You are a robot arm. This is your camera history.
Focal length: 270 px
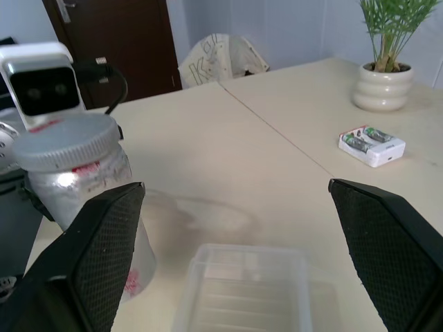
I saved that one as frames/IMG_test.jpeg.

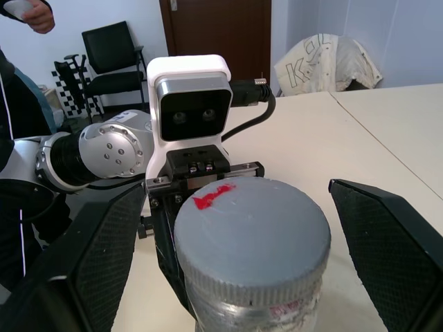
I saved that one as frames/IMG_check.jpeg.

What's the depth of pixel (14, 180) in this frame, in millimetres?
261 millimeters
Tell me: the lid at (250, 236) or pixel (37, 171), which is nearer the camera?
the lid at (250, 236)
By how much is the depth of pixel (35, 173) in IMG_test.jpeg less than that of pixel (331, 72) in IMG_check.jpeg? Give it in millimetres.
1065 millimeters
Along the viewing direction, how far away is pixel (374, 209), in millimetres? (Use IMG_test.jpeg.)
75 millimeters
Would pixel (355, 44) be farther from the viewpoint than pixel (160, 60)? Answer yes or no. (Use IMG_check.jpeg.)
yes
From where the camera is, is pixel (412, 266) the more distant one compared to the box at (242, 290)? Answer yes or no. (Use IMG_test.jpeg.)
no
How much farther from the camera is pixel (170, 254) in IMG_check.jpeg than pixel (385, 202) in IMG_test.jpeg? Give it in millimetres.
58 millimeters
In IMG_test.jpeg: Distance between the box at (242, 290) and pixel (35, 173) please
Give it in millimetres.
204 millimeters
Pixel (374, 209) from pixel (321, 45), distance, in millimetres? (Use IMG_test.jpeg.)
956 millimeters
